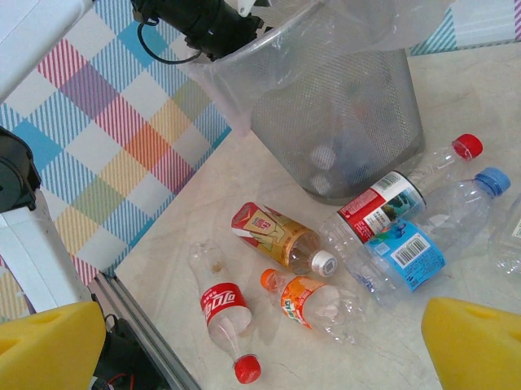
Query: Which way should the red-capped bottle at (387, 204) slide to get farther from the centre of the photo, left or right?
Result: Right
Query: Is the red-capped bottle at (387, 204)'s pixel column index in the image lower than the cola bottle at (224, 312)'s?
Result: No
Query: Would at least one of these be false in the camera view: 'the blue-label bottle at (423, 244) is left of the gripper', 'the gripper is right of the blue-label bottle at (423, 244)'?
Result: Yes
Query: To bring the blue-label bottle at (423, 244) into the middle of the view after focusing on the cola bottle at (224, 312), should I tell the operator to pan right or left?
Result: Right
